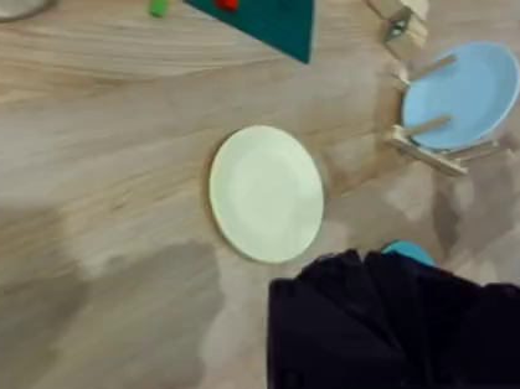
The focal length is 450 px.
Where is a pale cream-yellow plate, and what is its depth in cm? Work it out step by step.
Pixel: (266, 185)
Opposite edges: (249, 127), (283, 260)
Size in pixels = √((283 − 249)² + (260 − 127)²) = 137 px
Real size ≈ 11.6 cm
Depth = focal length × real size ÷ size in pixels = 450 × 11.6 ÷ 137 = 38.1 cm
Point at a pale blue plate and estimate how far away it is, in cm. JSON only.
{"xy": [469, 91], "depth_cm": 44.4}
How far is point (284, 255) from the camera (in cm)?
38.5
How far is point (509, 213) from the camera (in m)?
0.610
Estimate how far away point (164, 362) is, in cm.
31.5
